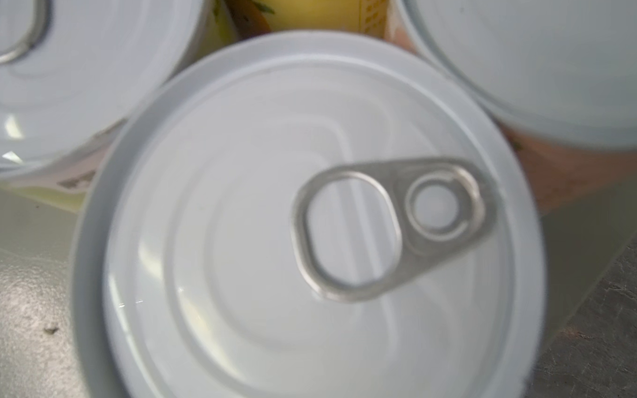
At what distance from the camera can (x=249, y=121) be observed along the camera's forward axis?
0.200 feet

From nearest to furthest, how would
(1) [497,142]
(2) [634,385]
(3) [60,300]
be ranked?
1. (1) [497,142]
2. (3) [60,300]
3. (2) [634,385]

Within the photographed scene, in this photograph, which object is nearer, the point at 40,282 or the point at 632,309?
the point at 40,282

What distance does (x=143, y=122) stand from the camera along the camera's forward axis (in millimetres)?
62

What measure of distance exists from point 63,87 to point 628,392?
1.936ft

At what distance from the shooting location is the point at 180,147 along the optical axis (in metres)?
0.061

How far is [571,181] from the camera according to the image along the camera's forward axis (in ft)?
0.211

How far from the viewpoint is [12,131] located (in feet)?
0.217

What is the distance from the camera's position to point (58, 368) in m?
0.110

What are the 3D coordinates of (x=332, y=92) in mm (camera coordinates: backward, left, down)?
(-61, -3, -19)

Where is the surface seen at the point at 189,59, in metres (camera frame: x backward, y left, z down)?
(-0.068, 0.027, -0.027)

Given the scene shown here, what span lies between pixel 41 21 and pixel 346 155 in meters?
0.075

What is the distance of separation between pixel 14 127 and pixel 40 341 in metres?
0.086

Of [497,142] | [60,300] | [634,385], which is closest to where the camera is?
[497,142]

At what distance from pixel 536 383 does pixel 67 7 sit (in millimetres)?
529

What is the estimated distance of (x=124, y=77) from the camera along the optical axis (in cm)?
6.7

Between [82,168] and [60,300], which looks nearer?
[82,168]

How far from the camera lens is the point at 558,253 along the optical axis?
10.4 centimetres

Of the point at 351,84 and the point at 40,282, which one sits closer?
the point at 351,84

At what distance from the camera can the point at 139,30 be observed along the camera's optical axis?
0.070 meters

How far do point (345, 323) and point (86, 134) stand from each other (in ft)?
0.198

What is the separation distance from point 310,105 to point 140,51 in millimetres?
38

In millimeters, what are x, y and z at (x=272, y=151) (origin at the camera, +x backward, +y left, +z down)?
(-59, 8, -8)
